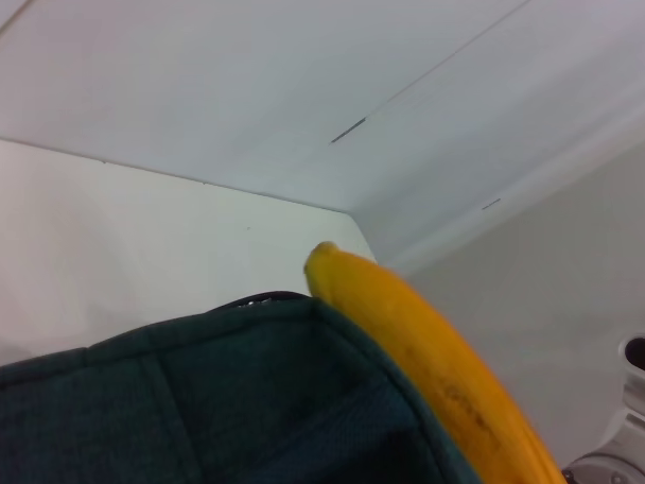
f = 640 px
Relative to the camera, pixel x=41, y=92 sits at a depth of 39.4 centimeters.
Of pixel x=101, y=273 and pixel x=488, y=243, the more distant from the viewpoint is pixel x=488, y=243.
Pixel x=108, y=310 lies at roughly 41.2 centimeters from the camera.
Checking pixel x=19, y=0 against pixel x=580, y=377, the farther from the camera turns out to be pixel x=580, y=377.
